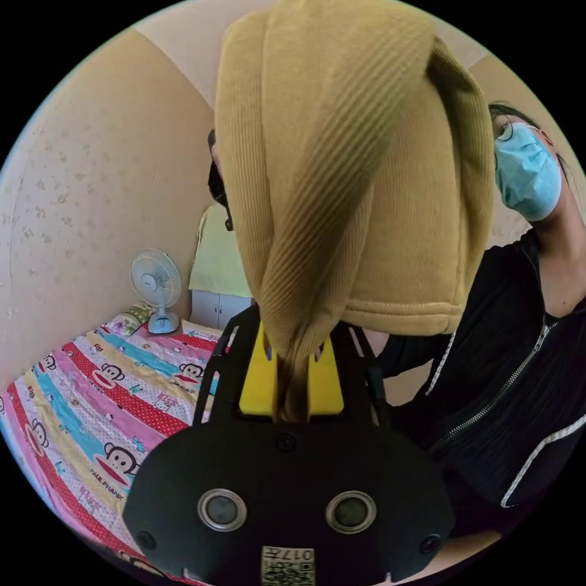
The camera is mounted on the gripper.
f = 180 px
Input: From this vantage point, how far off is point (182, 255) in cm? Number only.
Output: 145.9
Input: How far off is point (194, 315) from whoever took this picture in cm? Number only.
Output: 160.4
Input: Point (158, 338) to point (158, 257), how far in cm? Number only.
Output: 45.1
